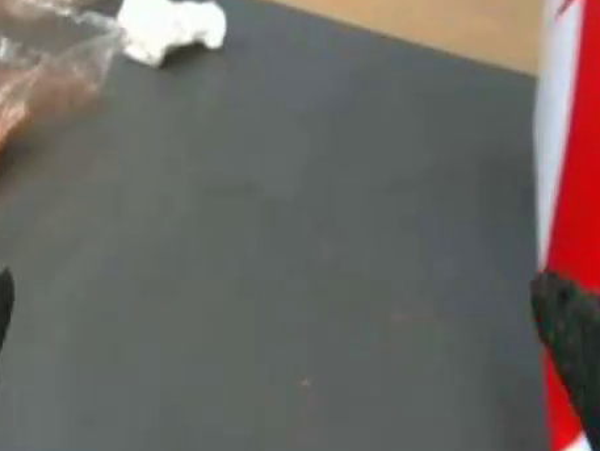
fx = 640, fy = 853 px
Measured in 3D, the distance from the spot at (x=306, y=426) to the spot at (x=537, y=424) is 4 in.
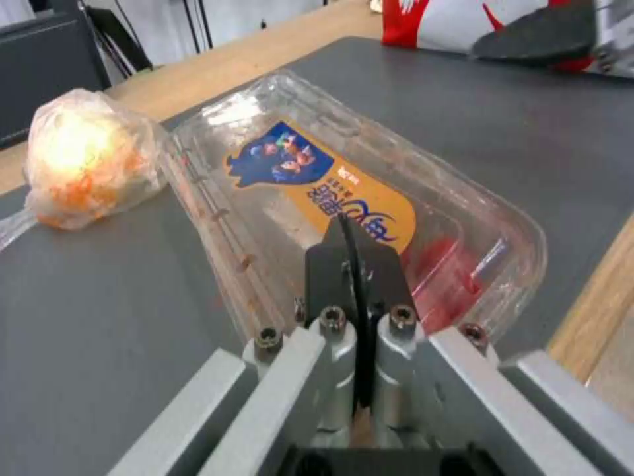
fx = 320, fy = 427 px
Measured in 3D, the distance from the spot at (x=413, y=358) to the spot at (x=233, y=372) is 2 in.
